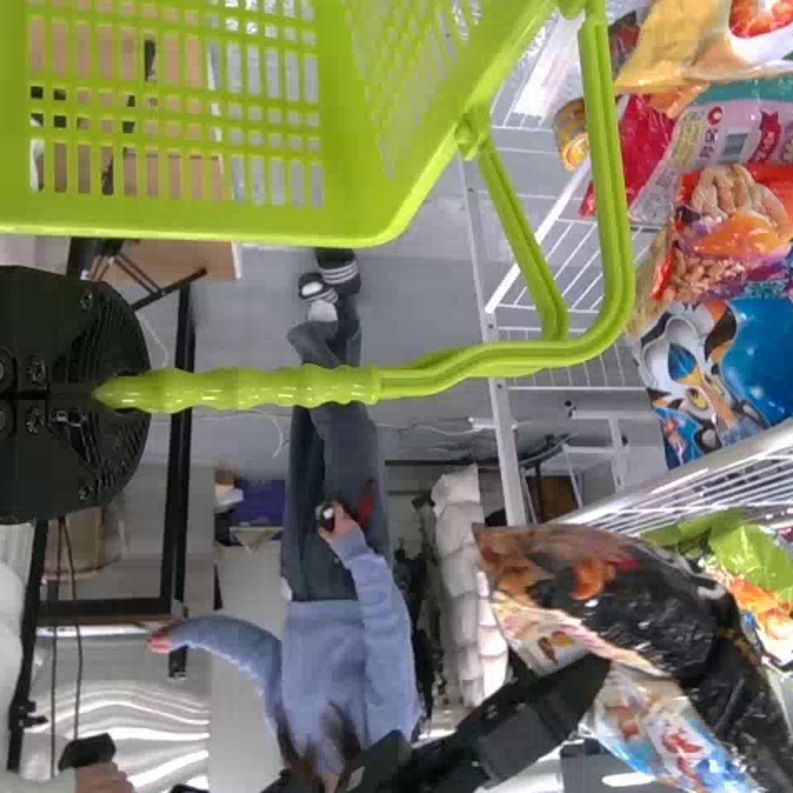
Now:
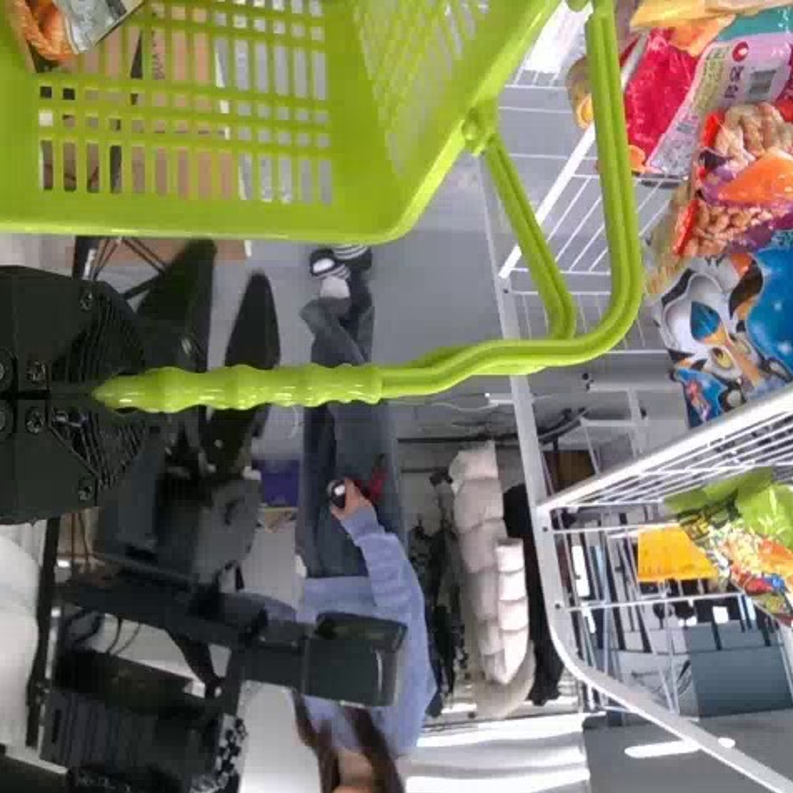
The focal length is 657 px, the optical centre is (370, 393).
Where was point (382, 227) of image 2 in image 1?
moved
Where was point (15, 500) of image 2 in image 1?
on the gripper
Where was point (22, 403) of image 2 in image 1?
on the gripper
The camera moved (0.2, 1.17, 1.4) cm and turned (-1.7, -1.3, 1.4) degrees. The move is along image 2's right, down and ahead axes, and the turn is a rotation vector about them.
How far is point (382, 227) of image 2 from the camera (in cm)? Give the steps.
Match in image 1: it moved, so can't triangulate
Estimated depth ≈ 33.6 cm
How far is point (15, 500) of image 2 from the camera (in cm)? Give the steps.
Match in image 1: it moves with the camera, so can't triangulate
Estimated depth ≈ 13.0 cm
